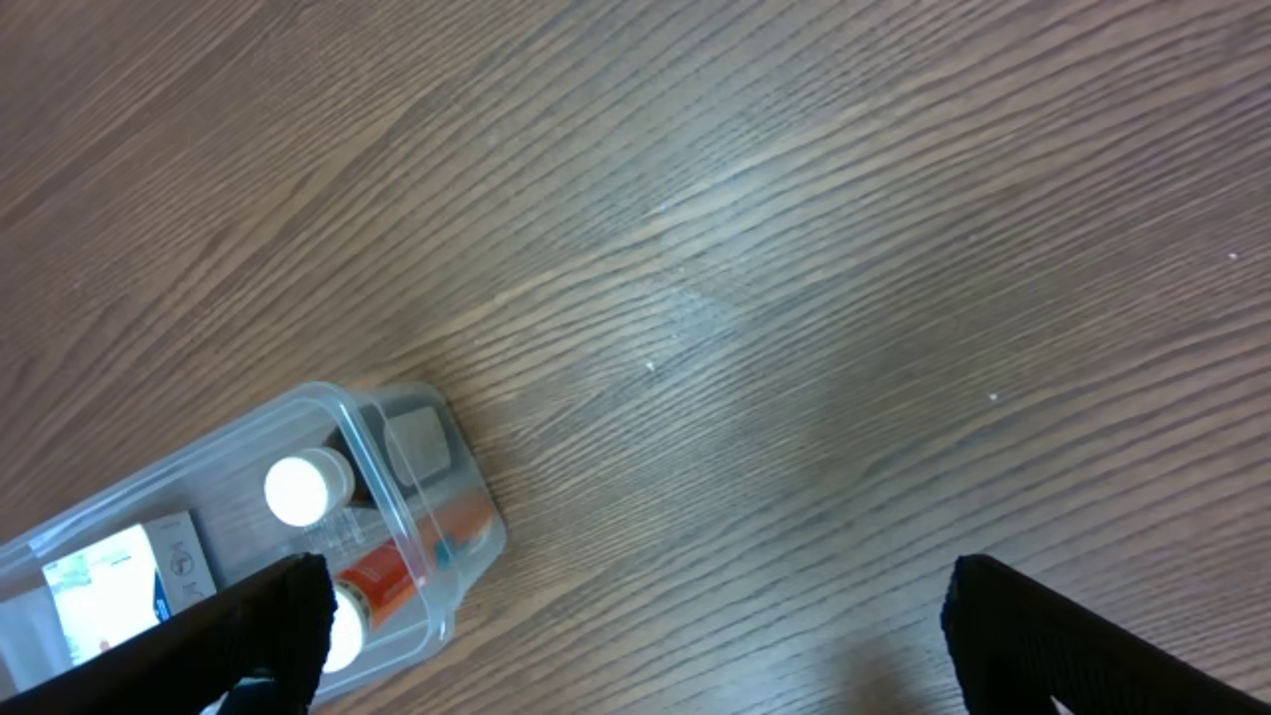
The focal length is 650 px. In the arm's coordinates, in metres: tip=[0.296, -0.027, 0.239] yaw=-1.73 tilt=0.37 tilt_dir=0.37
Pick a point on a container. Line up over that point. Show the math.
Container: pixel (223, 513)
Spot straight below the gripper: (726, 371)
Error right in the image ≈ -0.326 m
Error up in the image ≈ -0.106 m
Image right, in the arm's axes = (cos(yaw), sin(yaw)) = (cos(-1.73), sin(-1.73)) = (-0.159, -0.987)
Image up, in the arm's axes = (-sin(yaw), cos(yaw)) = (0.987, -0.159)
Move = error right · image right + error up · image up = -0.326 · (-0.159, -0.987) + (-0.106) · (0.987, -0.159) = (-0.053, 0.339) m
Target = tip + move = (0.296, -0.027) + (-0.053, 0.339) = (0.243, 0.312) m
Distance to move = √((-0.053)² + 0.339²) = 0.343 m
Already lined up (within 0.02 m)? 0.343 ≥ 0.02, so no
